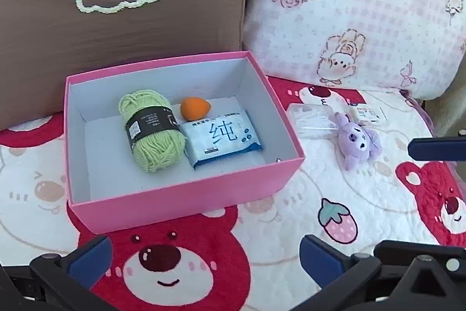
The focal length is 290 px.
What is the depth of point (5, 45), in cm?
35.4
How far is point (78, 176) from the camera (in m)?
0.365
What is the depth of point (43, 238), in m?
0.374
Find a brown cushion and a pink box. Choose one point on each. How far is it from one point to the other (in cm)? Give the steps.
Brown cushion: pixel (2, 32), depth: about 34.3 cm
Pink box: pixel (231, 181), depth: about 34.7 cm
Offset in the image plane: about 41.6 cm
Depth offset = 34.7 - 34.3 = 0.4 cm
Total distance = sqrt(offset in the image plane^2 + depth offset^2) = sqrt(41.6^2 + 0.4^2) = 41.6 cm
